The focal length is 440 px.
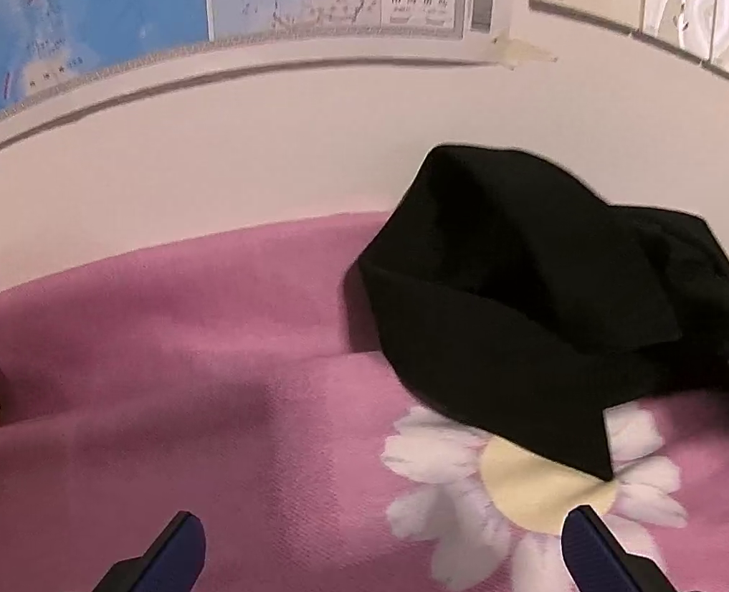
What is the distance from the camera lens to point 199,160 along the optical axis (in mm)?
215

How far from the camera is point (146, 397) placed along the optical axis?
216 millimetres

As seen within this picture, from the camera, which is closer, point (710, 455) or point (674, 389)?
point (710, 455)

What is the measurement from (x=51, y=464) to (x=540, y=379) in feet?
0.805

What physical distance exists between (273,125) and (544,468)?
0.699 feet

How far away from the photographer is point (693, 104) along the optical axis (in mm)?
253

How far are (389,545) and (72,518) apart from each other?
5.75 inches

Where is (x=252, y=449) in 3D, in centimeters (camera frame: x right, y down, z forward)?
(-5.1, 6.7, 18.4)

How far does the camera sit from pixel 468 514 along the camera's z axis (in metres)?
0.155

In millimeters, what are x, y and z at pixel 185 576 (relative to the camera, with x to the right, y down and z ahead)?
(-45, 65, 84)

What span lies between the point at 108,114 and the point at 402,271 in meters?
0.183

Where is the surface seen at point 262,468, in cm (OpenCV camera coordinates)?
(-4.5, 7.3, 17.6)

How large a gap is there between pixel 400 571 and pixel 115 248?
0.223 m

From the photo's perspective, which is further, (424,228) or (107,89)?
(424,228)

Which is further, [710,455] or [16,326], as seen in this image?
[16,326]

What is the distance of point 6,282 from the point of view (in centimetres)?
20.7

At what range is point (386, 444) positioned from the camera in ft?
0.607

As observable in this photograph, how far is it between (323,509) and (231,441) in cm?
5.6

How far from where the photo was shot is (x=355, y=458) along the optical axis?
0.179 m

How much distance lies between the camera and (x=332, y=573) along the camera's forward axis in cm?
13.7

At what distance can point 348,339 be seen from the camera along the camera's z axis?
0.857ft
